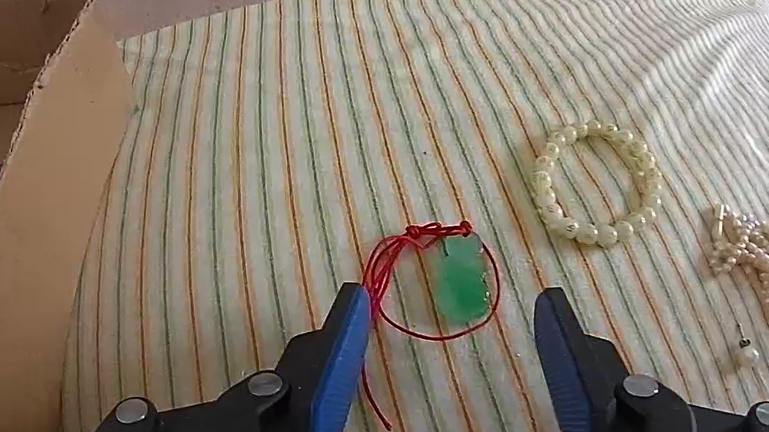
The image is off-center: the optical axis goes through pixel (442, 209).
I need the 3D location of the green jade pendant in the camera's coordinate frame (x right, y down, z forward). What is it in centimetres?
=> (0.4, 2.7, 14.8)
